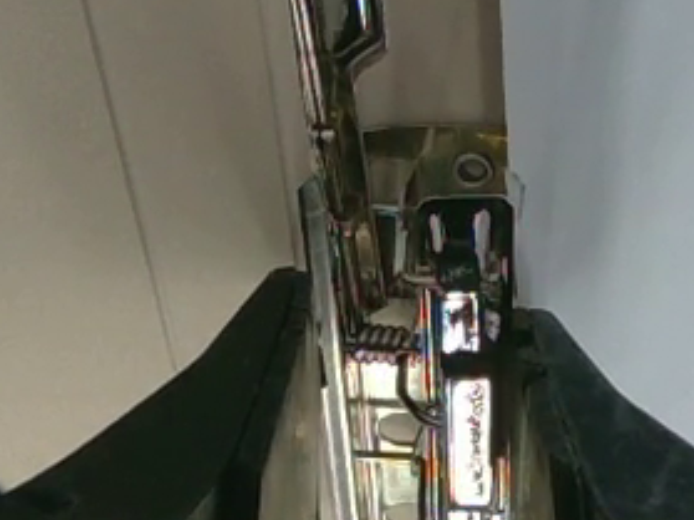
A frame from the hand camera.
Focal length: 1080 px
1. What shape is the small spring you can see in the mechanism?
It is a coil, wound in a row of tight loops.
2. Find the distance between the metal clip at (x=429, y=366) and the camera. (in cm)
I'd estimate 15.6 cm.
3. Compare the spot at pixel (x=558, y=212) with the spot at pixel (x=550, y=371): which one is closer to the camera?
It's the spot at pixel (x=550, y=371).
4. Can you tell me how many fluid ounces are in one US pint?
16 US fluid ounces
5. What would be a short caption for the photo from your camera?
Shiny metal mechanism between dark gripper fingers
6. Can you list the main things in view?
Metal mechanism, spring, two dark gripper fingers, pale surfaces
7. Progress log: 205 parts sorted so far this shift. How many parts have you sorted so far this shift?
You have sorted 205 parts so far this shift.
